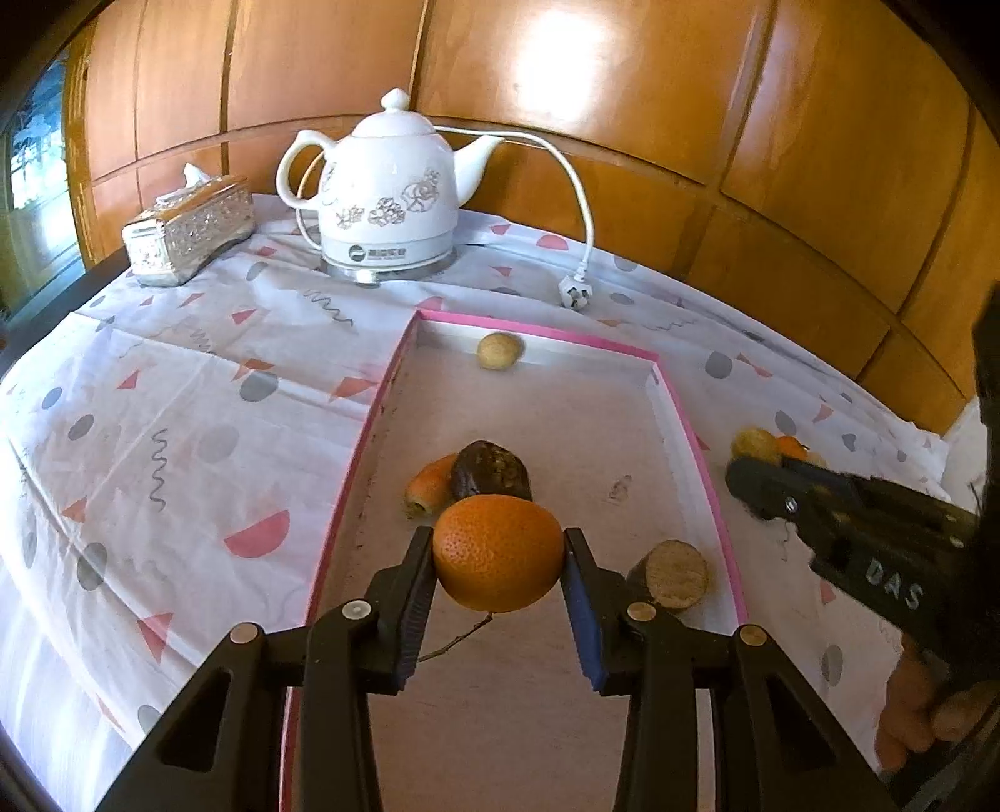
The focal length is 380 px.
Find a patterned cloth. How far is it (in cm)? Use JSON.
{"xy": [188, 406], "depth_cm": 20.6}
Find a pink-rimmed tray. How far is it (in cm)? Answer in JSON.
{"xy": [550, 338], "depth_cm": 27.3}
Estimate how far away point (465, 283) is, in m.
0.360
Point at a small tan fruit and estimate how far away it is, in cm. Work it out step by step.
Location: (499, 350)
Endpoints: (475, 351), (524, 351)
Size in pixels = 524 - 475 = 49 px
Real size: about 3.5 cm
Depth = focal length * real size / size in pixels = 380 * 3.5 / 49 = 27.1 cm
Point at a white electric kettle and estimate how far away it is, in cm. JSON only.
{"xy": [388, 188], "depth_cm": 27.8}
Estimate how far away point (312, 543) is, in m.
0.166
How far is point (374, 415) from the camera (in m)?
0.192
